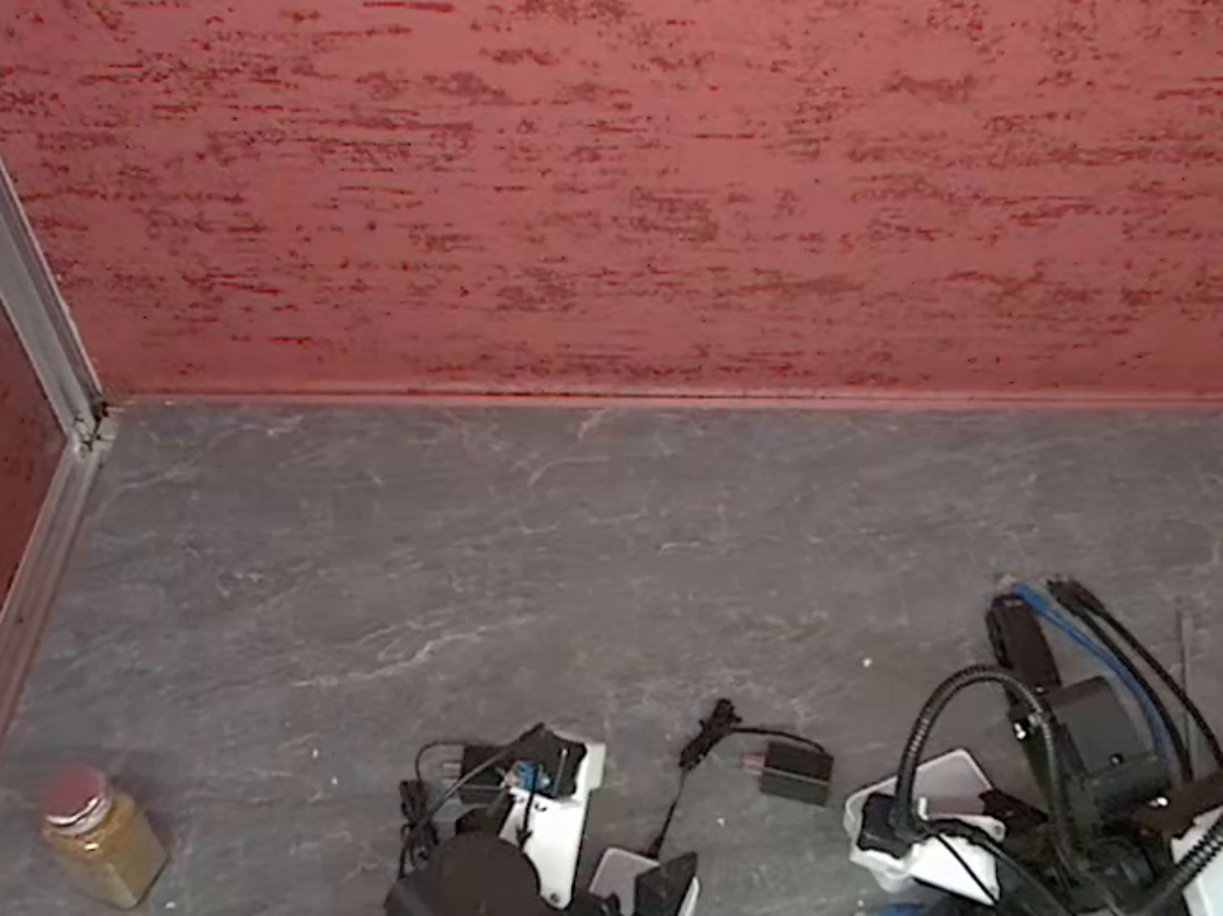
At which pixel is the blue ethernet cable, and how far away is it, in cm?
(1030, 594), 109.8 cm
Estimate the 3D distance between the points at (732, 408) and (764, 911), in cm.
49.5
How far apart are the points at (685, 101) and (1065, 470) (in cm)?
47.3
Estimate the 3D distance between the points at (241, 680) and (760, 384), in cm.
53.5
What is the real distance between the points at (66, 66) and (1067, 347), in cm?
85.9
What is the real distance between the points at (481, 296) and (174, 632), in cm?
38.3
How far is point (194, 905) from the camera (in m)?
0.933
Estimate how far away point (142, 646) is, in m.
1.068
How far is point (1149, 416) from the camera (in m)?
1.245
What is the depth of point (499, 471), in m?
1.196
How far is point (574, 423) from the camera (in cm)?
123.2
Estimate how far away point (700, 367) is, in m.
1.244
